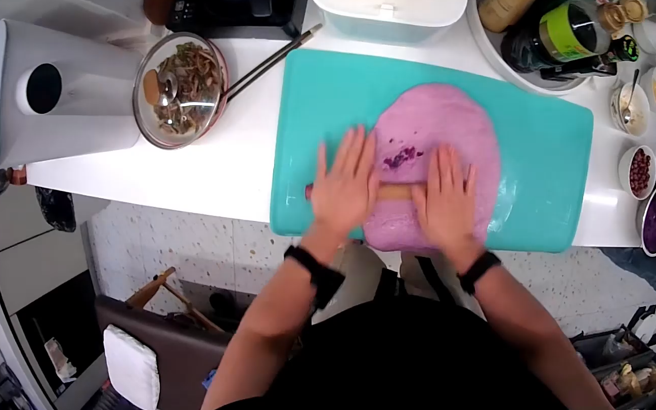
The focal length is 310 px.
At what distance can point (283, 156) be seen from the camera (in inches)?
20.53

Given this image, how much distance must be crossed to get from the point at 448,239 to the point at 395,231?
0.099 metres

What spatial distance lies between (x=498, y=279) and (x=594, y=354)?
2051 millimetres

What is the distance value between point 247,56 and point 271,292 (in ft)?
1.307

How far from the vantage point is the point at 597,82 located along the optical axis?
41.0 cm

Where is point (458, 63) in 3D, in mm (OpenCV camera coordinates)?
(217, -238, 453)

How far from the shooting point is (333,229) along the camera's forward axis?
1.564ft

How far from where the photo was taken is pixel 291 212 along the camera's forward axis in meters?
0.543

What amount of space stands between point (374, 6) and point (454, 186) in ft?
0.955

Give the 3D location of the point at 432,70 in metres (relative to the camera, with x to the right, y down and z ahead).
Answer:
(0.173, -0.226, 0.467)

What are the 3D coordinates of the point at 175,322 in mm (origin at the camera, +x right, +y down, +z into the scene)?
(-619, 474, 1077)

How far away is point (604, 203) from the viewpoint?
0.537 m

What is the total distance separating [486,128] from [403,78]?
0.546ft

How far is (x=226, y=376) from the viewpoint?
28.4 centimetres

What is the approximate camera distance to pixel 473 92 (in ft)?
1.555

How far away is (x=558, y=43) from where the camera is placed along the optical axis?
27.2 centimetres

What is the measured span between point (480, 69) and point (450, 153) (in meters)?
0.172

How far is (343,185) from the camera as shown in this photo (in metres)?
0.479
